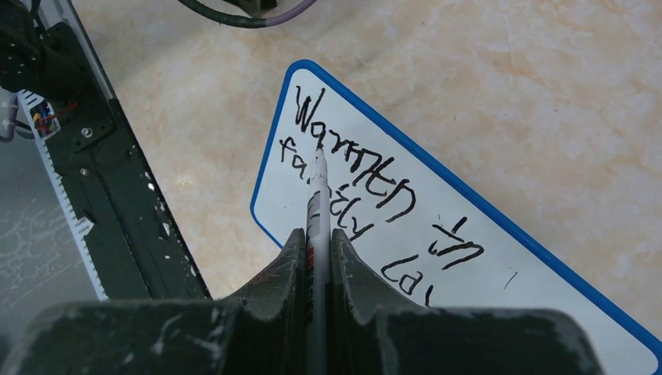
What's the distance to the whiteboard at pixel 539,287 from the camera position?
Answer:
0.205 meters.
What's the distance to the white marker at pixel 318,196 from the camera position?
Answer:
0.149 meters.
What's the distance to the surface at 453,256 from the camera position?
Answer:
0.234 meters.
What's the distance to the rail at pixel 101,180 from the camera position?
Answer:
0.447 meters.
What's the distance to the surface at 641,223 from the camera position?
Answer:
0.348 meters.
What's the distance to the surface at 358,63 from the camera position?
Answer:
0.423 meters.
